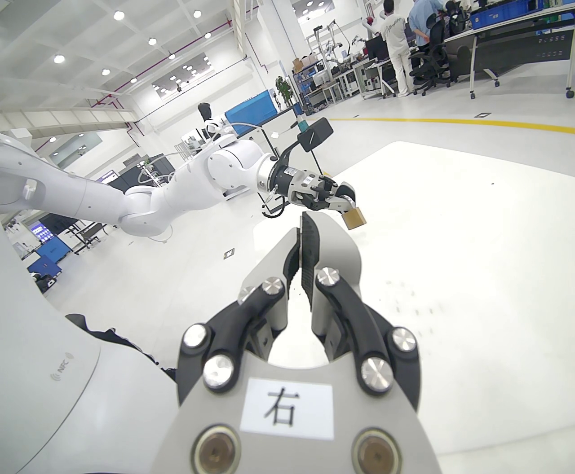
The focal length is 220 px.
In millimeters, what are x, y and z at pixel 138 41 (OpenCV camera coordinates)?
(-3484, -4115, 4311)

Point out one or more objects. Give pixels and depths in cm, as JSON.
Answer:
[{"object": "padlock", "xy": [354, 217], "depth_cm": 38.8}]

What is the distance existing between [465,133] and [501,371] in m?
2.512

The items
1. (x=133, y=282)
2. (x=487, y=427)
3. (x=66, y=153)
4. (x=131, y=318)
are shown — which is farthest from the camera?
(x=66, y=153)

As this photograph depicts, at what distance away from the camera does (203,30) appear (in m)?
5.499

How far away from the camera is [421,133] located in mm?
2443

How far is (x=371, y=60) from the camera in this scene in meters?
4.387

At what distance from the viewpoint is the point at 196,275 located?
7.731 ft

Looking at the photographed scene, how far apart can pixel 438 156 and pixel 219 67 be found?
7.553m

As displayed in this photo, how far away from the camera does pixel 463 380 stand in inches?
8.06

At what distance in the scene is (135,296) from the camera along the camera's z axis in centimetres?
261.0

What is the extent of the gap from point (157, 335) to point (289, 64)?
628.9 cm

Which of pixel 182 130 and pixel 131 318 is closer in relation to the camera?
pixel 131 318

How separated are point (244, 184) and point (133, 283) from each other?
3532mm

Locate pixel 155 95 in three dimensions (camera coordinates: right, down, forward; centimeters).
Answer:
(-404.2, -382.2, 592.0)

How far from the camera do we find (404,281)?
0.326 m

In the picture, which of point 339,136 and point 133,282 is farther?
point 339,136

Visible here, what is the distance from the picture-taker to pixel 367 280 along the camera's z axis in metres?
0.362
